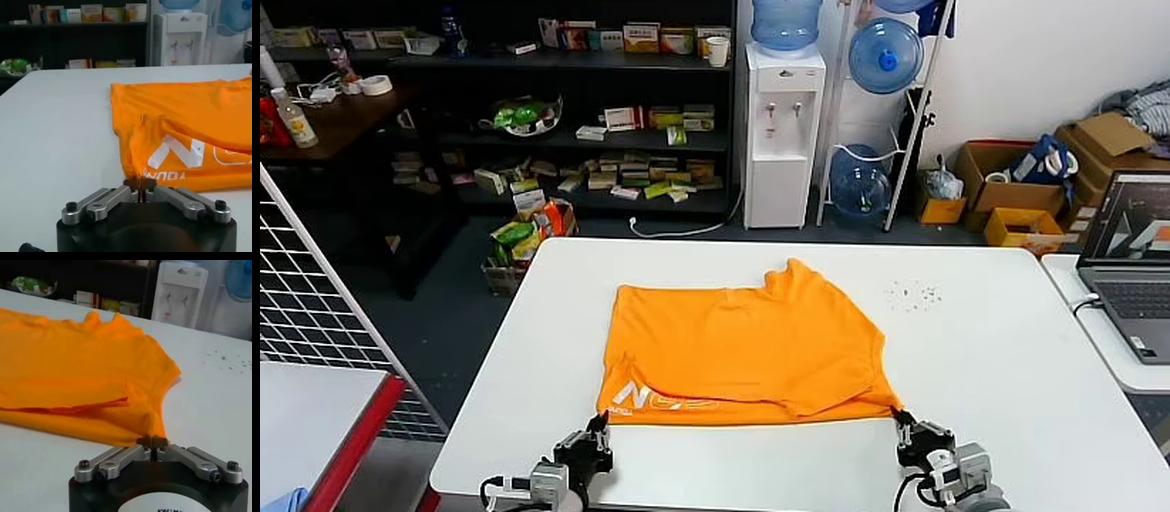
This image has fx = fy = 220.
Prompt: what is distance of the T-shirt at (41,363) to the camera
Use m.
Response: The depth is 0.35 m.

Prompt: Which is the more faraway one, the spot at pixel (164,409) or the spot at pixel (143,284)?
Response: I'd go with the spot at pixel (143,284).

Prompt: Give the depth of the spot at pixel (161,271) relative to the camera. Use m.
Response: Approximately 1.35 m.

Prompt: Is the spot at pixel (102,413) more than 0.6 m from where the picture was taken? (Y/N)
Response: N

